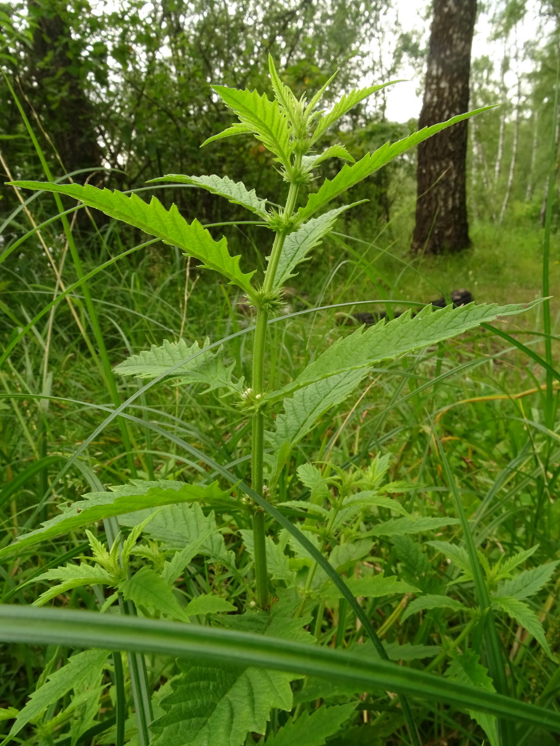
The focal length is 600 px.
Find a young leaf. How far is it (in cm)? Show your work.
Location: (396, 341)
Opposite edges: (266, 395), (540, 300)
Size in the image = √((540 − 266)² + (395 − 300)²) = 290 px
True size ≈ 15.3 cm
Distance from the camera = focal length × true size ÷ size in the image = 600 × 15.3 ÷ 290 = 31.7 cm
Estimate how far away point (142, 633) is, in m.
0.191
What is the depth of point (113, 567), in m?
0.340
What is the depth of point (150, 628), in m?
0.191
